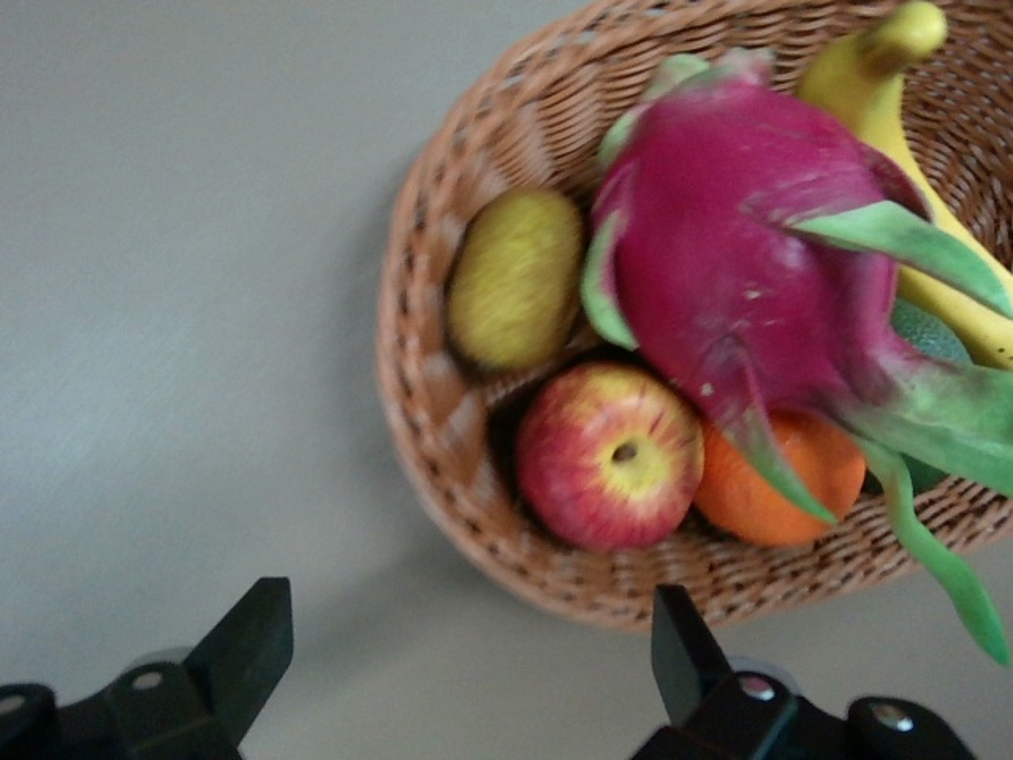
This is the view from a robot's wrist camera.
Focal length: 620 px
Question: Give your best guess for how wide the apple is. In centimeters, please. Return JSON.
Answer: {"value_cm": 7.1}

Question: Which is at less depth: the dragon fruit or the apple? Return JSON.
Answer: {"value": "dragon fruit"}

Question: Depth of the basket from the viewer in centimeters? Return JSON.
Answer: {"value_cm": 22.8}

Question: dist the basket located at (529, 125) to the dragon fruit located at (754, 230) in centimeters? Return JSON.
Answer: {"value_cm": 9.4}

